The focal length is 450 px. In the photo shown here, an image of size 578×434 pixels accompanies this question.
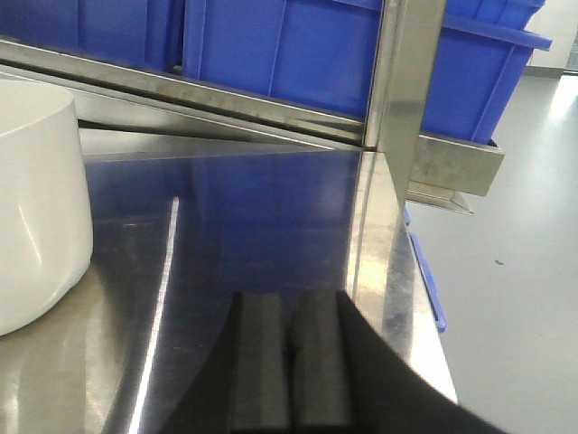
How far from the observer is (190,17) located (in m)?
0.556

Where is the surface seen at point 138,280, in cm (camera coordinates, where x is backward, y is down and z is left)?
(-31.3, 5.5, 10.4)

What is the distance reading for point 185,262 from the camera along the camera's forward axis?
1.101 feet

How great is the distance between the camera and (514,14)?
52.1cm

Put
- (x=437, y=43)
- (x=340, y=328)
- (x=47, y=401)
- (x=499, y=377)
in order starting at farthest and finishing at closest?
1. (x=499, y=377)
2. (x=437, y=43)
3. (x=47, y=401)
4. (x=340, y=328)

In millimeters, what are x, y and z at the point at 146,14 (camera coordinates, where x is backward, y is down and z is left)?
(-585, -244, 184)

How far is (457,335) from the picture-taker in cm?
131.3

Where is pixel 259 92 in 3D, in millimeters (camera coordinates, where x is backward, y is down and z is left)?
(-590, -144, 38)

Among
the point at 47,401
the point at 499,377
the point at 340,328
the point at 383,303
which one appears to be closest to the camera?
the point at 340,328

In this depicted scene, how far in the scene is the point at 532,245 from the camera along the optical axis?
1.835 meters

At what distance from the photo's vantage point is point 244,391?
7.6 centimetres

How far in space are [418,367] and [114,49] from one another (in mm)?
555

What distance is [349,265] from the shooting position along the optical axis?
348 millimetres

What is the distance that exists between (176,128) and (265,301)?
0.517 m

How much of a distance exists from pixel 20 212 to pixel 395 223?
0.291 metres

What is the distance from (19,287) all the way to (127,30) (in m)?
0.444

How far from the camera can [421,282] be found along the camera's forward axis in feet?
1.089

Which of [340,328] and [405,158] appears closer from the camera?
[340,328]

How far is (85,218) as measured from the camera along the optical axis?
11.61 inches

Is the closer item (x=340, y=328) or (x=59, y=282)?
(x=340, y=328)

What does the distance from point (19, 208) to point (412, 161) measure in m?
0.433

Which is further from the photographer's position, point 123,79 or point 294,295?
point 123,79

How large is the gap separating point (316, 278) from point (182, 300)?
0.320ft
